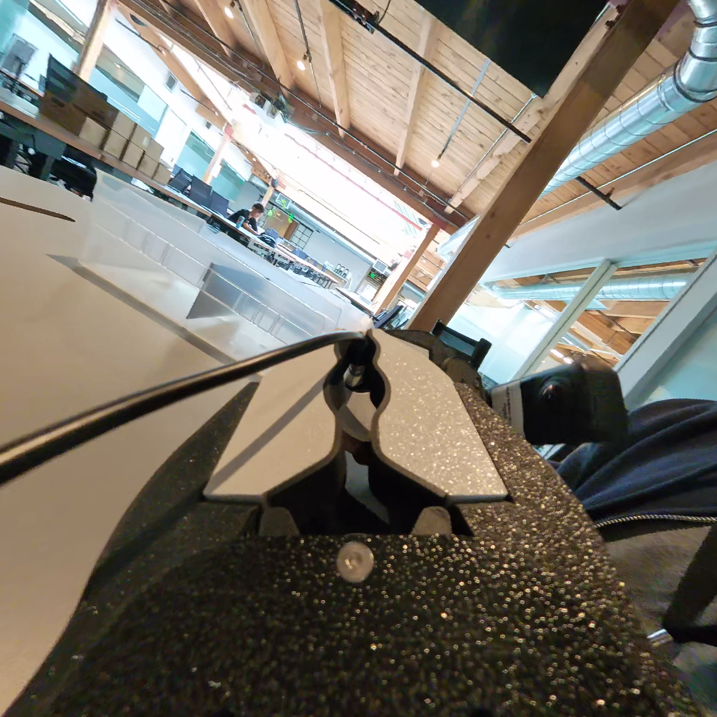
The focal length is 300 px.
Input: For this image, determine the depth of pixel <467, 192>. Use a full sentence.
Output: The camera is separated from pixel <467, 192> by 15.8 ft.
Input: Figure out whether pixel <653, 214> or pixel <468, 229> is nearer the camera. Use a full sentence.
Output: Between pixel <468, 229> and pixel <653, 214>, the one that comes first in depth is pixel <653, 214>.
Input: Let me check the distance from pixel <467, 192> to pixel <676, 148>. Tell me briefly.
Output: Straight-line distance, pixel <467, 192> to pixel <676, 148>: 8.4 ft.
Input: Pixel <468, 229> to pixel <480, 104>, how far? Use a full sentence.
Output: The distance separating pixel <468, 229> and pixel <480, 104> is roughly 6.5 ft.
Input: In the actual world, pixel <653, 214> is how far from pixel <321, 458>? Use a full sentence.
Output: Pixel <653, 214> and pixel <321, 458> sit about 12.1 ft from each other.
